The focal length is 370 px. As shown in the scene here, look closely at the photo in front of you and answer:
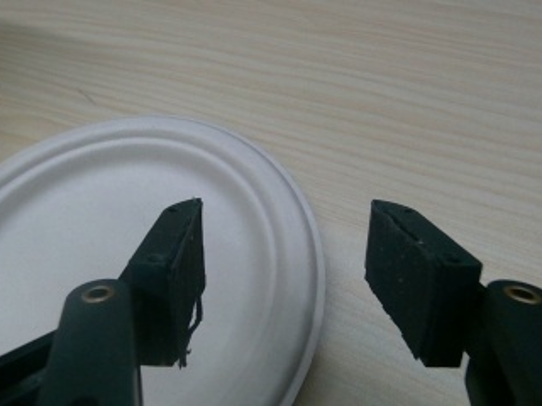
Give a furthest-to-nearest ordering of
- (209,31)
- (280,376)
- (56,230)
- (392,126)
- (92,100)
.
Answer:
(209,31)
(92,100)
(392,126)
(56,230)
(280,376)

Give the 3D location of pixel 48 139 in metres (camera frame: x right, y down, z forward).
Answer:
(-0.114, -0.033, 0.182)

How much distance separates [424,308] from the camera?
74mm

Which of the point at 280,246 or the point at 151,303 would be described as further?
the point at 280,246

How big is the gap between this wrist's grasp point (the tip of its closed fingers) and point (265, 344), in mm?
42

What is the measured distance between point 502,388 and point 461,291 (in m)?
0.017

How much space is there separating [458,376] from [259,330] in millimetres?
69

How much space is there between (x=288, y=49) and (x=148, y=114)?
0.102 metres

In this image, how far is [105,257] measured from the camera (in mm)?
156

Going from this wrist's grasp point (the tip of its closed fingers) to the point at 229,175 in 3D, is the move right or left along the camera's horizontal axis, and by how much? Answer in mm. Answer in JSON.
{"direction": "left", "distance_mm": 22}

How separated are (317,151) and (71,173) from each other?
12.5 cm

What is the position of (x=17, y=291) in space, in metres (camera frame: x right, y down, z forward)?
(-0.106, 0.037, 0.148)

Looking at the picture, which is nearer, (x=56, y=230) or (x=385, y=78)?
(x=56, y=230)

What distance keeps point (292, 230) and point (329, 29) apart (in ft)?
0.576

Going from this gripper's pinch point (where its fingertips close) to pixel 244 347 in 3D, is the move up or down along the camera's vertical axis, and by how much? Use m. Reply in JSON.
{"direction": "down", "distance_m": 0.044}

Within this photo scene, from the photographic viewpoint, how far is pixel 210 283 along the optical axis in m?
0.147

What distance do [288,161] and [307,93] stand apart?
0.054 meters

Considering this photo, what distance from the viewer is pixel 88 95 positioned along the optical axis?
223 mm

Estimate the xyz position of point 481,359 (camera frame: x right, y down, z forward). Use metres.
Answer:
(0.038, 0.028, 0.068)

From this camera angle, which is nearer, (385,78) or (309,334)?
(309,334)

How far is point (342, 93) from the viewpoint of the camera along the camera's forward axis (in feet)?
0.708

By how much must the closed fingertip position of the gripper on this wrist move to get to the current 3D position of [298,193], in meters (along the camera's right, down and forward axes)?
(0.008, -0.010, 0.045)

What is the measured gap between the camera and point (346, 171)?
0.182 meters

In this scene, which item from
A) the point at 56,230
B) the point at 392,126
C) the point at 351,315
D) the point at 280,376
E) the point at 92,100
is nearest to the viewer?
the point at 280,376

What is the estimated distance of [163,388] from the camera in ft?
0.413

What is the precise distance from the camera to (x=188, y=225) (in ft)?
0.281

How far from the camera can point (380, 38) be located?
24.8 centimetres
